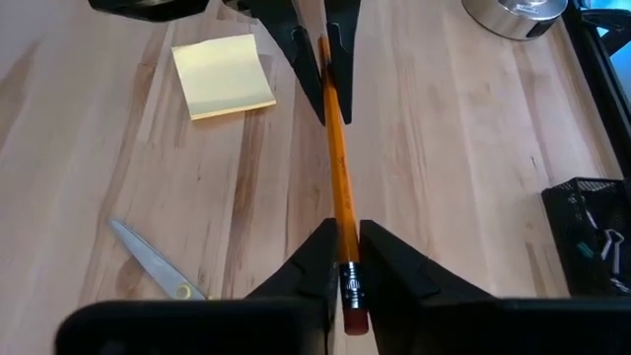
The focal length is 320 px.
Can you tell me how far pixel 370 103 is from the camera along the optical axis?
324 mm

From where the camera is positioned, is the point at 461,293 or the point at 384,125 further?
the point at 384,125

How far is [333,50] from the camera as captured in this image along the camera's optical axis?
166mm

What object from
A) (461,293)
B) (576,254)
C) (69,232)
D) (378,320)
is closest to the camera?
(461,293)

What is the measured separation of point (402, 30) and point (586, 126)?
239mm

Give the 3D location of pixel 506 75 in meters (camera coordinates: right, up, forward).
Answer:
(0.218, 0.120, 0.374)

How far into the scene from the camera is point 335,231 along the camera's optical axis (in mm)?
95

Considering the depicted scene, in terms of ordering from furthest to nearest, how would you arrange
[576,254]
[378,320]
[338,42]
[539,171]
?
1. [539,171]
2. [576,254]
3. [338,42]
4. [378,320]

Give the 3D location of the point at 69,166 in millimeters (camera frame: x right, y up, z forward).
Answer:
(-200, 9, 250)

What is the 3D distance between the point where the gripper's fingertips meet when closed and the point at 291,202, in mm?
164

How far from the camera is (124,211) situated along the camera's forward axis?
0.244 metres

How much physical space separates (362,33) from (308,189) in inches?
7.95

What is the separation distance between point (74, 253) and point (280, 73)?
229mm

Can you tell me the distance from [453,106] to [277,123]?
189 millimetres

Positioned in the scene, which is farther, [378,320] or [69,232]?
[69,232]

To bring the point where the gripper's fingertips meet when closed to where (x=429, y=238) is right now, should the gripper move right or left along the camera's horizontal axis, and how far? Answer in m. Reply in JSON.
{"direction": "right", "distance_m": 0.083}

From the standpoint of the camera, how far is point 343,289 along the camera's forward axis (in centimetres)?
8.9

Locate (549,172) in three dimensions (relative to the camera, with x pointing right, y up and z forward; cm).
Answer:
(23.7, 0.5, 32.9)

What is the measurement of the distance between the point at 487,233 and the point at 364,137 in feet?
0.468

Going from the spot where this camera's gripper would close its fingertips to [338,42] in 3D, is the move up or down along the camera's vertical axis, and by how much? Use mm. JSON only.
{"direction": "up", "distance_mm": 88}

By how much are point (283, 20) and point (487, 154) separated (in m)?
0.254

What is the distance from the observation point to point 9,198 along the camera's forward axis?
9.20 inches

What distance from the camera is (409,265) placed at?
0.071m

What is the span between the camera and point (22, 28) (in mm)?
289

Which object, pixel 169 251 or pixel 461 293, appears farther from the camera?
pixel 169 251

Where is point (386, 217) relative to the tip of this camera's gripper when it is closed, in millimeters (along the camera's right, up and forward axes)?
(46, -16, 170)

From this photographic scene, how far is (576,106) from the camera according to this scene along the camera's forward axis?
1.227 feet
